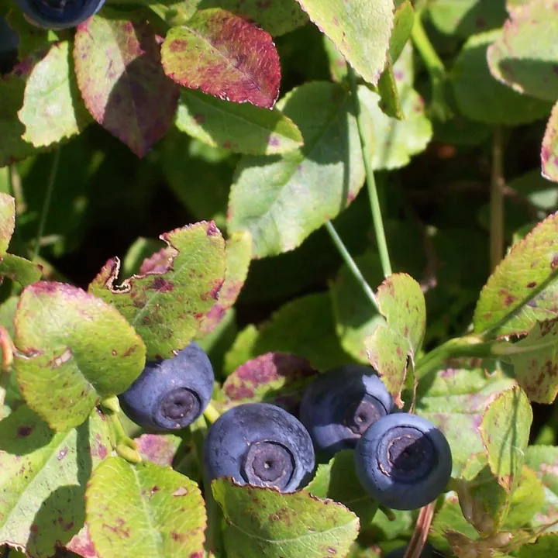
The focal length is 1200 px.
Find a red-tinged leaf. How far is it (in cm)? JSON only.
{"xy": [125, 80], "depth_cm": 9.1}
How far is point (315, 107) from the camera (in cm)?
10.2
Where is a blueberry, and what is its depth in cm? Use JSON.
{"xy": [260, 447], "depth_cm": 8.5}
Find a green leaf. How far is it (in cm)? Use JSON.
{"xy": [301, 173], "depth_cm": 10.0}
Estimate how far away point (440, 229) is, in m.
0.13
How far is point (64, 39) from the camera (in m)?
0.09
